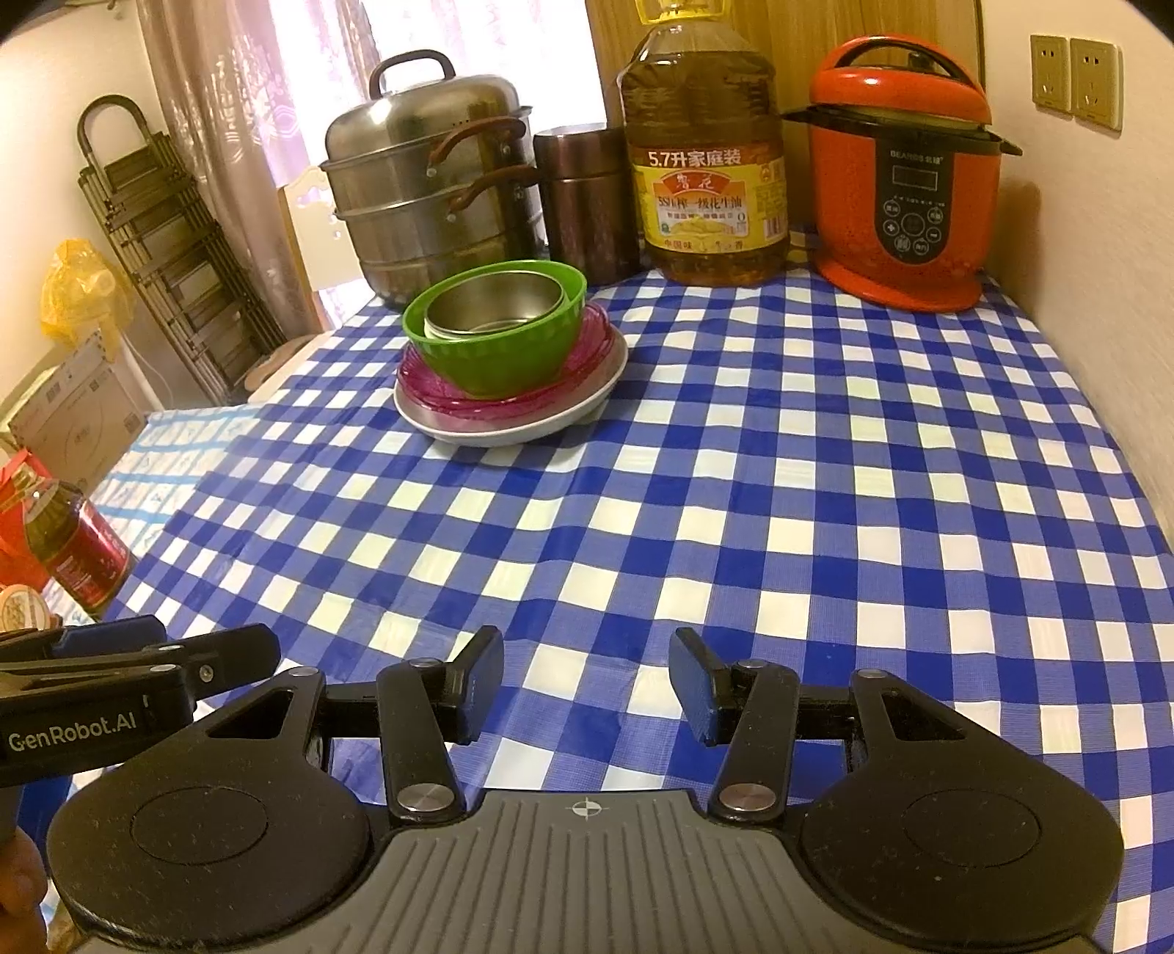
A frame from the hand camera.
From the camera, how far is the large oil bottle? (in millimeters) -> Approximately 425 millimeters.
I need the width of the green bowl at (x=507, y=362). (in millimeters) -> Something like 128 millimeters.
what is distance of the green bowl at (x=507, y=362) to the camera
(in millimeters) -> 380 millimeters, roughly.
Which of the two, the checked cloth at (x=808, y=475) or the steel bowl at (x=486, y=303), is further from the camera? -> the steel bowl
